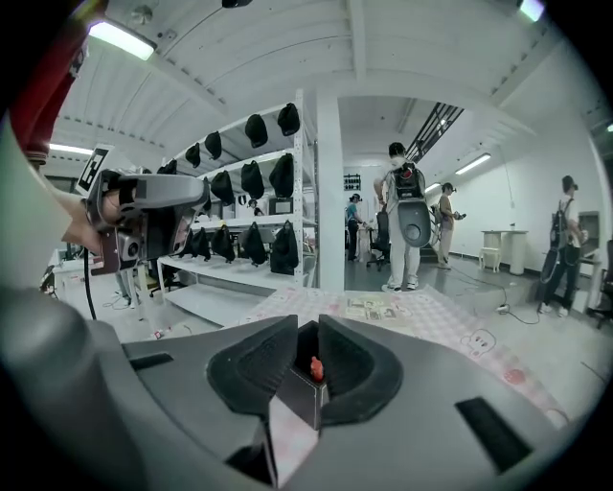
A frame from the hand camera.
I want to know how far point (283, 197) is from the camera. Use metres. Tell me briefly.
Looking through the camera, point (283, 197) is about 0.868 m away.
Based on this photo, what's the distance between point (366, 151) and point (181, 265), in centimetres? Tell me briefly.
The Euclidean distance from point (366, 151) to point (181, 265) measures 761.1 cm.
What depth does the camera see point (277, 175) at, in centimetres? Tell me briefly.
The depth of point (277, 175) is 77.5 cm.
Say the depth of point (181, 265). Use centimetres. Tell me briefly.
From where the picture was taken, point (181, 265) is about 121.2 cm away.
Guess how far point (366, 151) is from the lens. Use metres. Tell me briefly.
The range from the camera to point (366, 151) is 5.798 m.
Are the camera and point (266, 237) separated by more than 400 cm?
no
